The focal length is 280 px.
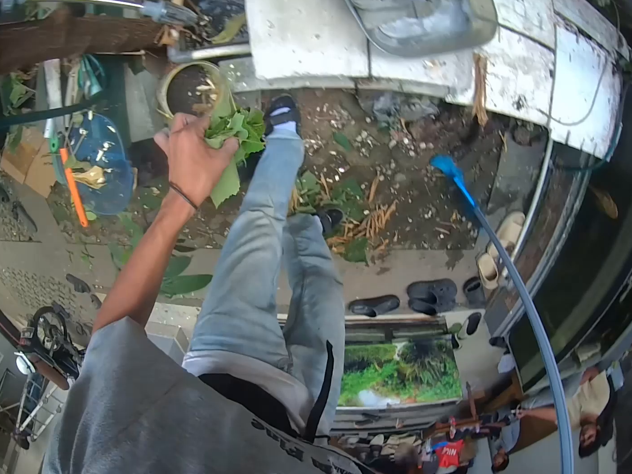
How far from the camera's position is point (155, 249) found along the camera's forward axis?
0.29m

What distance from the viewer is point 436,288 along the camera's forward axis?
4.357 ft

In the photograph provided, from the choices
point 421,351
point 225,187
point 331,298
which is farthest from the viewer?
point 421,351

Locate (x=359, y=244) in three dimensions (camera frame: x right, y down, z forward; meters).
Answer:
(0.198, 0.034, 1.246)

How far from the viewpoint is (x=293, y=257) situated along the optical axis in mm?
906

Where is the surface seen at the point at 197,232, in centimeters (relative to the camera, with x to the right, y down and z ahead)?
(-57.3, -2.1, 125.9)

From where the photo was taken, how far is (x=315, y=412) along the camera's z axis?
422 millimetres

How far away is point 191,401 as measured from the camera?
6.38 inches

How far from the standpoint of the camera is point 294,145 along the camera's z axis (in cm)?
85.8

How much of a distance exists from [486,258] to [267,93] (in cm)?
130.5

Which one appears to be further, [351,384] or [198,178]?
[351,384]

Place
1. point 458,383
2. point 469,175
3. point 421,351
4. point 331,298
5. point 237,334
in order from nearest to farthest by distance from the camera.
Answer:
point 237,334 → point 331,298 → point 469,175 → point 458,383 → point 421,351

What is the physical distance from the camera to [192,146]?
0.968 ft

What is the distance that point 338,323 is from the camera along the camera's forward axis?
658mm

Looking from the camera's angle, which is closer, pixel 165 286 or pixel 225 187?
pixel 225 187

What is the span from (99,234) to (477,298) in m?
2.27

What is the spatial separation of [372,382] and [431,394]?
0.32 metres

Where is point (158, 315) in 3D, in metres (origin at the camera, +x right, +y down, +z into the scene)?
(-1.078, 0.555, 1.643)

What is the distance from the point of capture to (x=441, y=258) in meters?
1.30

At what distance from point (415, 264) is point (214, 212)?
0.99 m

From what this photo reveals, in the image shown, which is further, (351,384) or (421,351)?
(421,351)

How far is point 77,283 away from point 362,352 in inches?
81.13

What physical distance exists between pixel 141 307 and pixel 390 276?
1232mm
